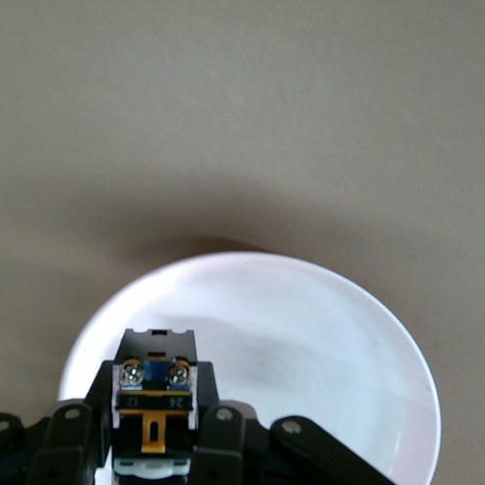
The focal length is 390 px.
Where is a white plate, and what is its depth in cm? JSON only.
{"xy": [296, 338], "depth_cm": 20.1}
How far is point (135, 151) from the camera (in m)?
0.193
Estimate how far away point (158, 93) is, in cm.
18.7
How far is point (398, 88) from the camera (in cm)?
17.7
